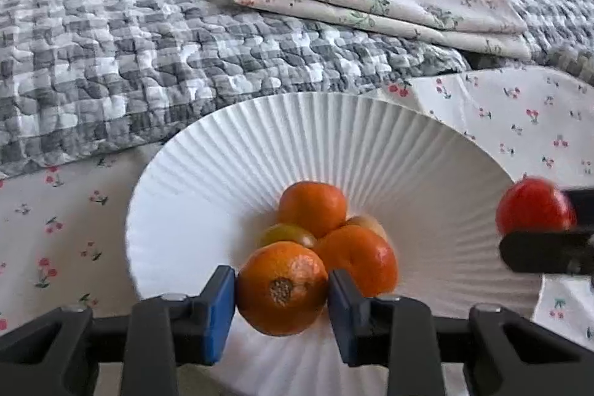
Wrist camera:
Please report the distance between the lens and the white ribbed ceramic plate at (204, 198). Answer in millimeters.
roughly 245 millimeters
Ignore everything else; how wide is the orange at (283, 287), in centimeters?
roughly 2.9 centimeters
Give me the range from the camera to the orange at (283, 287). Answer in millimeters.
roughly 139 millimeters
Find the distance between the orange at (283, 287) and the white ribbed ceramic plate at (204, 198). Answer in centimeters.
roughly 11.5 centimeters
